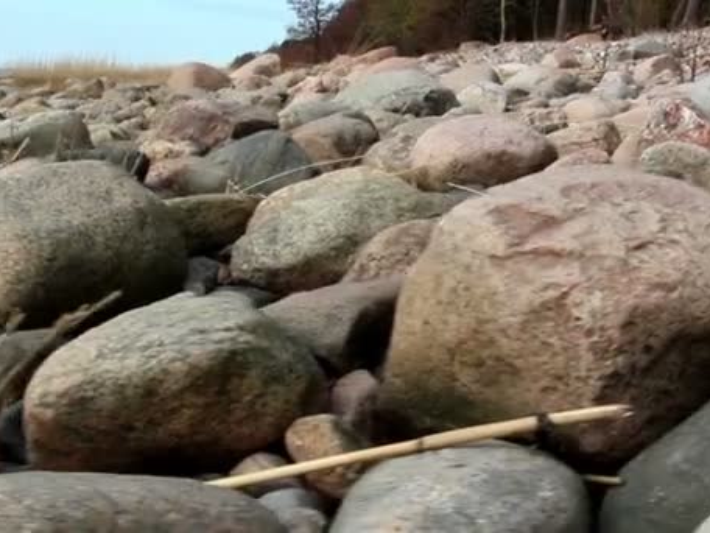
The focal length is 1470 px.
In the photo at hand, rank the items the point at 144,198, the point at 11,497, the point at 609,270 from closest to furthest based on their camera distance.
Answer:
the point at 11,497 < the point at 609,270 < the point at 144,198

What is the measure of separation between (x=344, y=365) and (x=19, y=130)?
3.70 meters

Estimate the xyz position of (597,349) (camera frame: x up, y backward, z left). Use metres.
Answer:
(-0.14, -2.43, -0.40)

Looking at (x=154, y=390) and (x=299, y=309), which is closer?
(x=154, y=390)

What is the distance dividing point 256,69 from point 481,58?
12.3 feet

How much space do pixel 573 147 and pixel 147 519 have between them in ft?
11.2

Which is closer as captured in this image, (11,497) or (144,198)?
(11,497)

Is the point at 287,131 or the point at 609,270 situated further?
the point at 287,131

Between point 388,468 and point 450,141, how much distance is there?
2.65m

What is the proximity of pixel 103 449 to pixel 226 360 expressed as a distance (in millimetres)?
273

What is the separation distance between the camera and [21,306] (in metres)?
3.50

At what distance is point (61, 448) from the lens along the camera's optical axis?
8.77 ft

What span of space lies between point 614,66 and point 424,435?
9440mm

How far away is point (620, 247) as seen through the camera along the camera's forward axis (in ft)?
8.30

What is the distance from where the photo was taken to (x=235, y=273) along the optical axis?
4092 mm

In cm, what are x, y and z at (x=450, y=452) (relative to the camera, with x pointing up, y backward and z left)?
(-30, -236, -15)

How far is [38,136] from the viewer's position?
6.36 meters

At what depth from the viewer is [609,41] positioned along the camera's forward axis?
51.7 ft

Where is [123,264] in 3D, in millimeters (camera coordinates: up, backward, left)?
(6, -3743, 585)

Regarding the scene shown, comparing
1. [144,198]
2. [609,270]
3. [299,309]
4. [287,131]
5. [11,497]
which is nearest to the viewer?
[11,497]

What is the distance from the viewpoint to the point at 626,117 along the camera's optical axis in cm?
633

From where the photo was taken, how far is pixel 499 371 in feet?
8.41

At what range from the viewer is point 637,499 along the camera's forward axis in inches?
89.9
